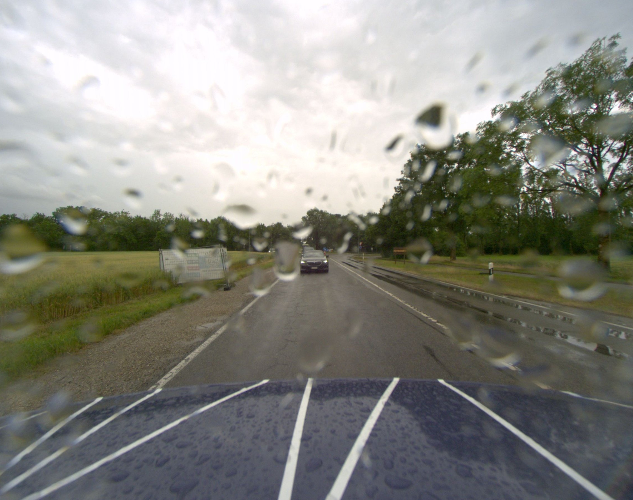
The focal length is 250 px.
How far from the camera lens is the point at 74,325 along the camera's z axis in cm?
668

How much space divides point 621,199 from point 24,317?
25.4m

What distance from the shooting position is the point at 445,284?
39.5 ft

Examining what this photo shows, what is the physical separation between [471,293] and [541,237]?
3692 inches

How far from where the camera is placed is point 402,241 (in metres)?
37.8

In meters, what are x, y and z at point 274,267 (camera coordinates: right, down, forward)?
(-3.95, 1.67, 23.63)

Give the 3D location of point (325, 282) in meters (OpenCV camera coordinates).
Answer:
(0.45, 1.61, 12.38)

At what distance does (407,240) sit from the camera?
124 ft

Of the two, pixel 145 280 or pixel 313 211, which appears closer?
pixel 145 280

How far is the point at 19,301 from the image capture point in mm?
5961

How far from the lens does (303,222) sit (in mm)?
67086

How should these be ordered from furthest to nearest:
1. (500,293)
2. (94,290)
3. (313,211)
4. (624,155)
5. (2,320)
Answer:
(313,211), (624,155), (500,293), (94,290), (2,320)

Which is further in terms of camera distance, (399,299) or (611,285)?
(611,285)

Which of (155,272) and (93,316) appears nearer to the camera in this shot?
(93,316)

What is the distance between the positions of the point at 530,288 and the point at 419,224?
2690 centimetres

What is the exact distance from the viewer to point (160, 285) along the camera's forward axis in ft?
36.5

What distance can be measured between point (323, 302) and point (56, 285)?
8362mm

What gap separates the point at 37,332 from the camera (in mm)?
6016

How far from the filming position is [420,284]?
485 inches

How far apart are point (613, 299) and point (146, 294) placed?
17.5 m

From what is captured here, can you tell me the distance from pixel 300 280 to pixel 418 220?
2367 centimetres

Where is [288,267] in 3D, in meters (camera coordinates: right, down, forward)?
(-2.58, 1.63, 23.66)

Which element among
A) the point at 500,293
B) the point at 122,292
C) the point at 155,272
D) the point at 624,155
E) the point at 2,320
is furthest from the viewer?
the point at 624,155
